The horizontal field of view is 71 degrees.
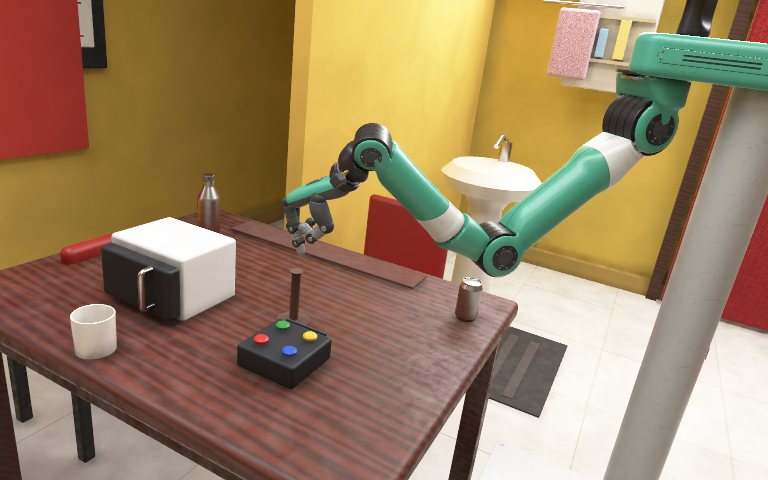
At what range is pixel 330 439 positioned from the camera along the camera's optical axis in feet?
3.487

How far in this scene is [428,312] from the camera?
160.4cm

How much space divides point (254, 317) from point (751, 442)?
236.0cm

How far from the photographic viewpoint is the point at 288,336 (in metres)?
1.283

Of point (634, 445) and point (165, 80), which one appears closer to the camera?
point (634, 445)

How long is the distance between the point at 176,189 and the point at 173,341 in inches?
95.16

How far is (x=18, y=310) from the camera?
1.363 meters

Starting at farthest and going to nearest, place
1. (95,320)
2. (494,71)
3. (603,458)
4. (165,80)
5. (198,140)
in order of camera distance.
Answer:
1. (494,71)
2. (198,140)
3. (165,80)
4. (603,458)
5. (95,320)

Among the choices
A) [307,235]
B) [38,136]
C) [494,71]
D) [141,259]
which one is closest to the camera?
[307,235]

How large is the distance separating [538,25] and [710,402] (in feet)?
8.658

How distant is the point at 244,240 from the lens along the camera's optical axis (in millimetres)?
1959

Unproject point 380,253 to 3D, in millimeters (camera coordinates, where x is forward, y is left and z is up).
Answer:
(2583, 17, -64)

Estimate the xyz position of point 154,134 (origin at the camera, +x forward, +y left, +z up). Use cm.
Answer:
(324.2, 137.7, 63.3)

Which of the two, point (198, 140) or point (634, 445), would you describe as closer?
point (634, 445)

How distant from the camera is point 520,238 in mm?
1144

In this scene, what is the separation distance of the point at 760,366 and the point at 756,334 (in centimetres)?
47.1

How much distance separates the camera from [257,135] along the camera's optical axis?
4078 millimetres

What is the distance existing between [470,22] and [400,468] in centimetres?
314.1

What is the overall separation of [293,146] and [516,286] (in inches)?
84.28

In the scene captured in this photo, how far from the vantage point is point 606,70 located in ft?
11.375

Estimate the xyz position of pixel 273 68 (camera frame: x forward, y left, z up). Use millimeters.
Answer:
(4040, 826, 1282)

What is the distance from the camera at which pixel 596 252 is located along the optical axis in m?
4.054

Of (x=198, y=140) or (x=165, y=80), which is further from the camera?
(x=198, y=140)
